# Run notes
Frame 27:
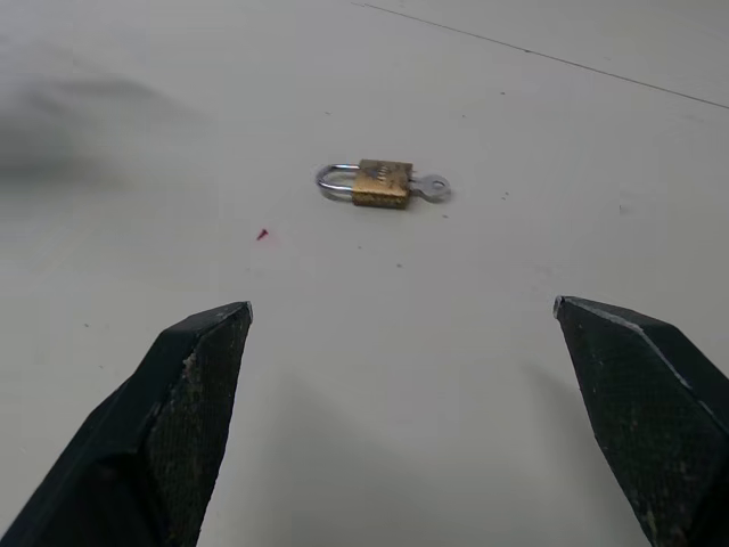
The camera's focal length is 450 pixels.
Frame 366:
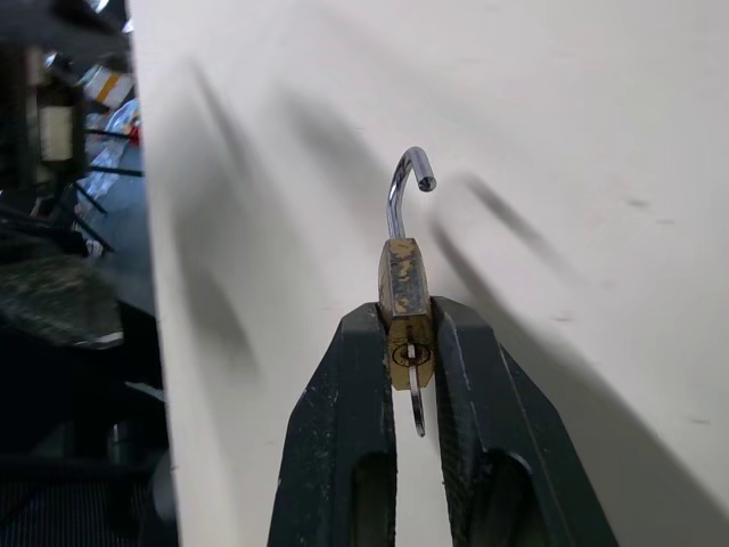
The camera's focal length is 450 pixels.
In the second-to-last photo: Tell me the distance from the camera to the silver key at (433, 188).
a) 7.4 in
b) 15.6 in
a) 7.4 in
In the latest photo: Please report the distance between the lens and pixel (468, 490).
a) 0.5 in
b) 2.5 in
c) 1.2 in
b) 2.5 in
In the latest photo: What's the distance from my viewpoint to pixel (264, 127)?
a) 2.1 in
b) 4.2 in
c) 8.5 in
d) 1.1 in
c) 8.5 in
